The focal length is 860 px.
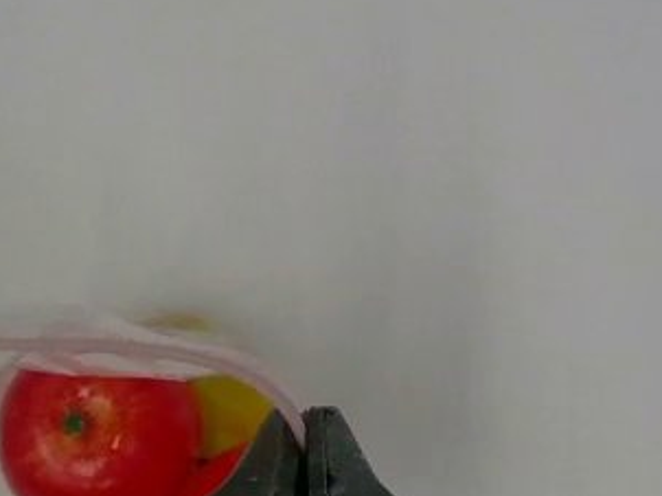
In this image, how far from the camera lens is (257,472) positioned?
4.32 inches

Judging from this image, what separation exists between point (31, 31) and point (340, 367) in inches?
10.34

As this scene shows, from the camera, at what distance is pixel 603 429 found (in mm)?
472

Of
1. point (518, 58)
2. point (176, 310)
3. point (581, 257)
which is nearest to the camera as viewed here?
point (176, 310)

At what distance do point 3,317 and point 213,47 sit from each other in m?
0.197

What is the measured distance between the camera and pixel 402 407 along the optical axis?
460mm

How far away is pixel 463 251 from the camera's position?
494 millimetres

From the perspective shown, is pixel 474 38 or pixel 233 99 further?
pixel 474 38

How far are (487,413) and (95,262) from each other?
228 millimetres

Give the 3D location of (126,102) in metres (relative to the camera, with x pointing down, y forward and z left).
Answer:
(-0.083, 0.496, 0.117)

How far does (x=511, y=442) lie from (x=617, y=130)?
20.7 cm

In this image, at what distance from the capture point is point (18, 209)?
1.532 feet

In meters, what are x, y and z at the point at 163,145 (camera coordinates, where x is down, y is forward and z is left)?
(-0.057, 0.490, 0.095)

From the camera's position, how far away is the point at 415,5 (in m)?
0.543

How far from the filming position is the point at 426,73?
1.733ft

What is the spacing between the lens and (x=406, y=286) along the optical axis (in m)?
0.482

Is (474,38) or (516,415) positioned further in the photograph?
(474,38)
